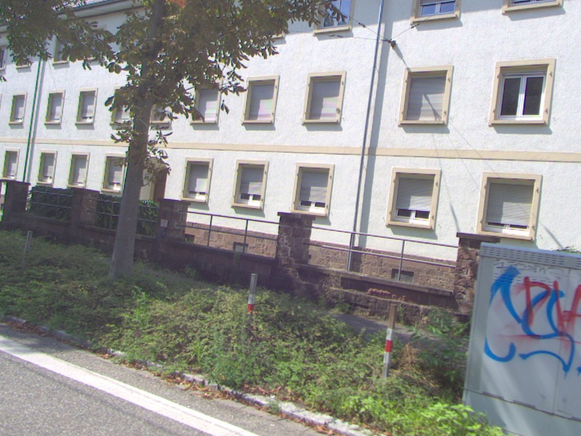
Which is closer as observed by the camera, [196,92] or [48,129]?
[196,92]

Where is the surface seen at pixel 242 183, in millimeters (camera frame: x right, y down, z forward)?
(-1760, -1227, 19008)

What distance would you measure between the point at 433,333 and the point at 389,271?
23.2 feet

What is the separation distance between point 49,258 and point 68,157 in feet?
64.0

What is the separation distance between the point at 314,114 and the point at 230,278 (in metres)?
8.47

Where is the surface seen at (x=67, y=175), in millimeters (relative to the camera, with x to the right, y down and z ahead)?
(-10895, -1995, 25278)

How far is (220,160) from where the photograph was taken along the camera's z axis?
19527mm

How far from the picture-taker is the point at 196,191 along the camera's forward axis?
2038 centimetres

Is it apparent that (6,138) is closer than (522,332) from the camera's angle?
No

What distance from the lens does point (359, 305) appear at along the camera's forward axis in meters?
8.95

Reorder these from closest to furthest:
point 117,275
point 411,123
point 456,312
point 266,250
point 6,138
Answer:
point 117,275 → point 456,312 → point 411,123 → point 266,250 → point 6,138

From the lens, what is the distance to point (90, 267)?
793 centimetres

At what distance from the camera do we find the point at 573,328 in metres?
3.85

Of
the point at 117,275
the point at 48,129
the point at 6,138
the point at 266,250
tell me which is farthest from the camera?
the point at 6,138

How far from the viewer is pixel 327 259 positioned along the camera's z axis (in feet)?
53.8

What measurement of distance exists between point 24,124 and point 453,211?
23.8 metres

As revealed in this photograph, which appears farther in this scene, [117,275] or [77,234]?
[77,234]

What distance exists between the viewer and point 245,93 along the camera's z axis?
6607 mm

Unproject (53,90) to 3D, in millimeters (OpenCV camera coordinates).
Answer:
(-12108, -6290, 26567)

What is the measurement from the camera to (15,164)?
93.1 ft

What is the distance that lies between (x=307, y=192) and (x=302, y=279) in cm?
784

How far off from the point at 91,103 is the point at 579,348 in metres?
25.0

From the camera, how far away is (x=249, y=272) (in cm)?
1050
